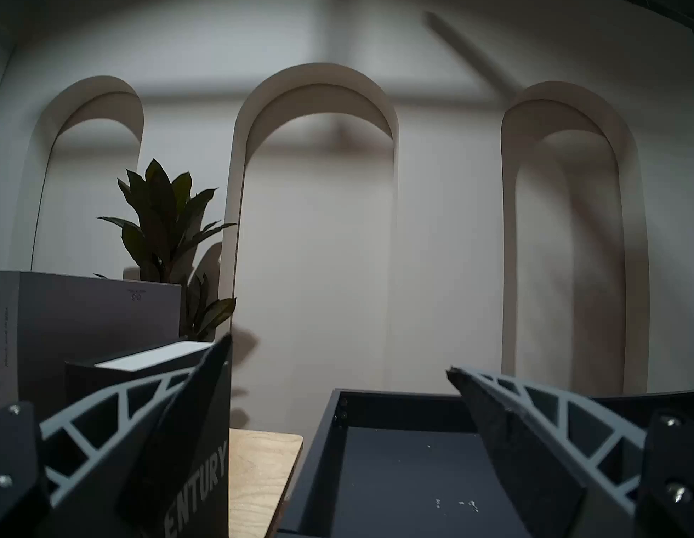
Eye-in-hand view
> I'd like the distance from the camera to the spot at pixel (491, 195).
a. 0.7 metres
b. 1.6 metres
c. 2.3 metres
d. 1.1 metres
b
> Would you say the spot at pixel (565, 271) lies more than 4 metres from where the camera is?
a. No
b. Yes
a
> What's the z-distance of the spot at pixel (568, 293) from the camera?
a. 3.3 metres
b. 6.4 metres
c. 1.7 metres
d. 0.9 metres
c
> Check: the spot at pixel (584, 160) nearer than 3 metres to camera?
a. Yes
b. No
a
> For this image, is the spot at pixel (303, 148) less than 4 metres away from the camera?
a. Yes
b. No
a
> What's the camera's distance to the spot at pixel (578, 243)?
a. 2.7 metres
b. 1.7 metres
b
> Estimate the camera's range to the spot at pixel (622, 273).
a. 1.7 metres
b. 5.0 metres
c. 2.9 metres
d. 1.0 metres
a
